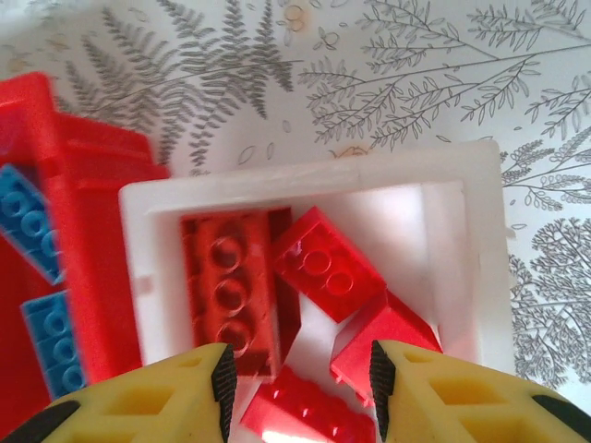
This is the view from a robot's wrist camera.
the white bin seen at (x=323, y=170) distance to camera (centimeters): 11
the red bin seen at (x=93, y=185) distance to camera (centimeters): 14
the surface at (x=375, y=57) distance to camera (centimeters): 18
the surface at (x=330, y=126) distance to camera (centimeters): 18
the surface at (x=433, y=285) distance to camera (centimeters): 18
